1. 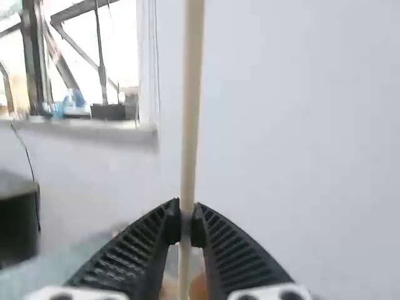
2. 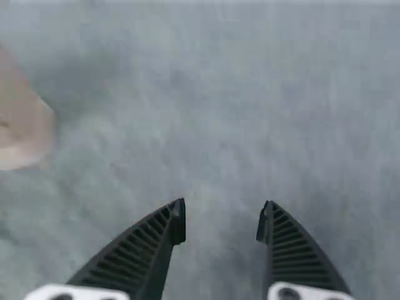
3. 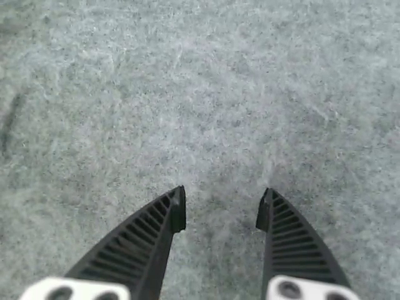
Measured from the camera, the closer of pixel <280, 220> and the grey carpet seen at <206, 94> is pixel <280, 220>.
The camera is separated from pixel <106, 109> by 18.6cm.
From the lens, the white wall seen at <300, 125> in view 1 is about 46.0cm away.
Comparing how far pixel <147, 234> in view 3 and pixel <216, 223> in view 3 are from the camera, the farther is pixel <216, 223> in view 3.
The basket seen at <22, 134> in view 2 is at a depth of 21.6cm.
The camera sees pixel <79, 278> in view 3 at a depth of 7.9cm.
